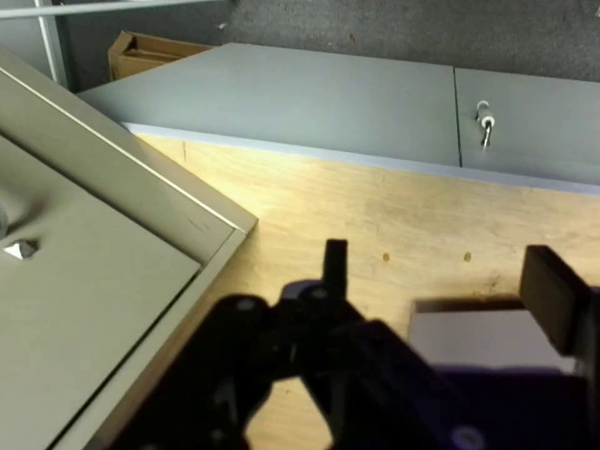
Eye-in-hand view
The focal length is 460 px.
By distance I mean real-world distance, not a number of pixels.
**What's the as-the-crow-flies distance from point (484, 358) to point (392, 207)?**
20.5 cm.

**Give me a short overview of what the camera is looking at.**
A dark, blurry gripper reaches over a pale wooden surface. Grey panels with small knobs stand at the left and along the far side, and a light-coloured flat-topped object sits near the lower right. Beyond the far panels there is a dark grey floor with something brown and box-like on it.

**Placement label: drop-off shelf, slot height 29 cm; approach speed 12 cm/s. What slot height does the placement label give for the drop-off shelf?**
The label gives a slot height of 29 cm.

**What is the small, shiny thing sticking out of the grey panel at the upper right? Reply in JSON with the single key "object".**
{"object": "knob"}

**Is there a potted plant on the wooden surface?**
No, none is visible.

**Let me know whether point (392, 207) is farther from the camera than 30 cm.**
Yep.

